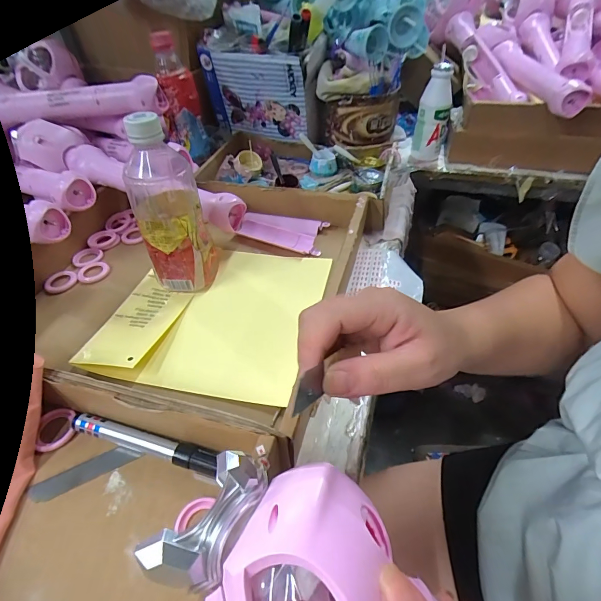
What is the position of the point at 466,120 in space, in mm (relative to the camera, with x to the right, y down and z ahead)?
(279, -303, 614)

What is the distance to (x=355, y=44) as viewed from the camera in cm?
58.2

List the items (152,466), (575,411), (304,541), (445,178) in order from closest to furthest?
(304,541)
(575,411)
(152,466)
(445,178)

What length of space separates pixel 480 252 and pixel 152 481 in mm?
791

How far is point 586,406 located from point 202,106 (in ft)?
2.147

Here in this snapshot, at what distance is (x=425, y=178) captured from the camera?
656 mm

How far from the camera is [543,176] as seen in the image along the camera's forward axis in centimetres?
61.7

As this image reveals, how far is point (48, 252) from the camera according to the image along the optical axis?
455mm

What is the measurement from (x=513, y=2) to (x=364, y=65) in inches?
16.67

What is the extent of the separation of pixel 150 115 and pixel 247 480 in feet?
1.000

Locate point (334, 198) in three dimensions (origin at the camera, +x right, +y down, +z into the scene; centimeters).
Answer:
(4.6, -13.7, 48.8)

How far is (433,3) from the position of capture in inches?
28.69

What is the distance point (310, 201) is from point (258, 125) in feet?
0.783

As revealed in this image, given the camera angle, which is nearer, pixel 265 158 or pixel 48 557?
pixel 48 557

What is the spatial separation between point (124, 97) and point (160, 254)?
25.4cm

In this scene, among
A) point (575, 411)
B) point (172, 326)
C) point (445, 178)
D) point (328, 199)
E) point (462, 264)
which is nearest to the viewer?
point (575, 411)

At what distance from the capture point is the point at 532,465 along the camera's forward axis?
32.8 centimetres

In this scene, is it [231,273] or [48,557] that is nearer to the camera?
[48,557]

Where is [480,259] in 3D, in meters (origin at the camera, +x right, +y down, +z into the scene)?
(0.409, -0.093, 0.830)

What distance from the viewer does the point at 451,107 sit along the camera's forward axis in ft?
2.041

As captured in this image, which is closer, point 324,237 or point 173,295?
point 173,295

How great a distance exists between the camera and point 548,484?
1.024 feet

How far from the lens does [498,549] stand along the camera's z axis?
31.9cm
